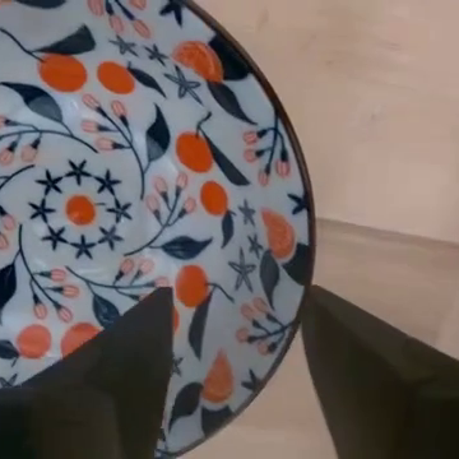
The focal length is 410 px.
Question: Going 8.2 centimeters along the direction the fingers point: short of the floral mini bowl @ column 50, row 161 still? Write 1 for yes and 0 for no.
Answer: 0

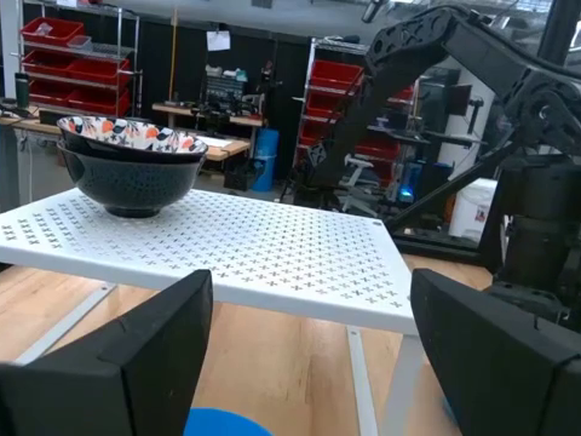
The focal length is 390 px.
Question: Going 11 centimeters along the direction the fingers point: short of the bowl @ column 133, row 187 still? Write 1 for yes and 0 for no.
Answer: 1

